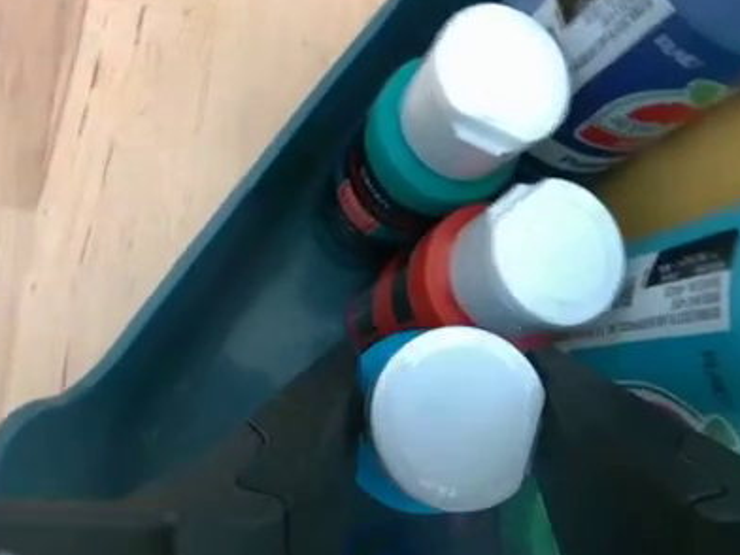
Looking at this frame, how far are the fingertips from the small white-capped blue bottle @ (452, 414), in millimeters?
24
